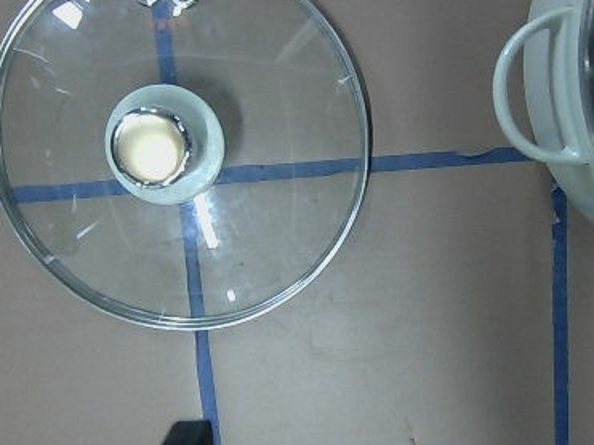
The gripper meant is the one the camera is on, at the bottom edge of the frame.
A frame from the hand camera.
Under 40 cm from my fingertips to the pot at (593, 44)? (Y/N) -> Y
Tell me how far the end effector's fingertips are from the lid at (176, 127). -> ~11.7 in
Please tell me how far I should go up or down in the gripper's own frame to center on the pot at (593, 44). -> up by 3.7 in
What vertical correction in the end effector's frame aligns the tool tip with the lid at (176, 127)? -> up by 2.2 in
